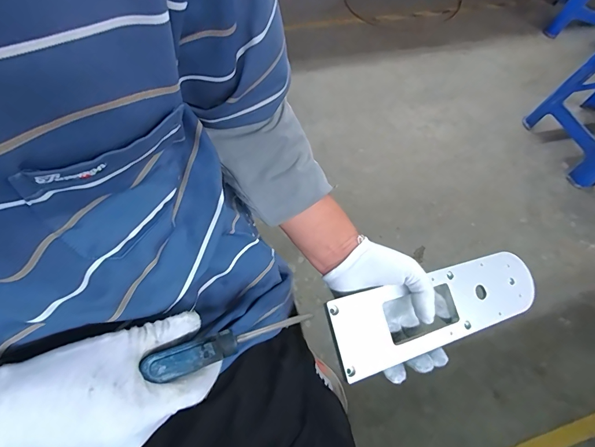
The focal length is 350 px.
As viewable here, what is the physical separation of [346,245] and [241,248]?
0.115m

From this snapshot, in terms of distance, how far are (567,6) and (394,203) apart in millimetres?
1101

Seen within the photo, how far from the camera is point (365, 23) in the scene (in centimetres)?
154.9

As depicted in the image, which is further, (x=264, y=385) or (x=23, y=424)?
(x=264, y=385)

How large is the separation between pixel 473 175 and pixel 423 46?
0.673m

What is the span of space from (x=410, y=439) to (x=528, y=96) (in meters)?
1.245

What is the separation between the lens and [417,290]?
1.224ft

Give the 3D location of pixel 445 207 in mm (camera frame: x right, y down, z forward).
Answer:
(476, -51, 1113)

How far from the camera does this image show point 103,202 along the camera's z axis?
24.2cm

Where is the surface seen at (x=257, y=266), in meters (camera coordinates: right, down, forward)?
(-0.045, 0.048, 0.391)

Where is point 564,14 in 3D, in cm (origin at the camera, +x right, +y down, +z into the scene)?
(104.3, -81.7, 135.7)

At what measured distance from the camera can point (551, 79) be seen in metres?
1.284

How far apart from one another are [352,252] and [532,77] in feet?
4.545

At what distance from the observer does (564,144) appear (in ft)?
3.833

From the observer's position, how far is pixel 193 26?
212 millimetres

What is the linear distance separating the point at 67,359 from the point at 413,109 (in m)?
1.311

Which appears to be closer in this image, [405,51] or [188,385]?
[188,385]

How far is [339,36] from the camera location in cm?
152.1

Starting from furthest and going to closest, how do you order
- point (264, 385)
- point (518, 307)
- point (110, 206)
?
point (518, 307) → point (264, 385) → point (110, 206)

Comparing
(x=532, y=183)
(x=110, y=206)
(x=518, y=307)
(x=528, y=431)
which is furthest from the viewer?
(x=532, y=183)

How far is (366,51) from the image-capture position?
149.5 cm

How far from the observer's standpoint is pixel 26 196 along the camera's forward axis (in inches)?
7.43

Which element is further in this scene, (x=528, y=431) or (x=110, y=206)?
(x=528, y=431)
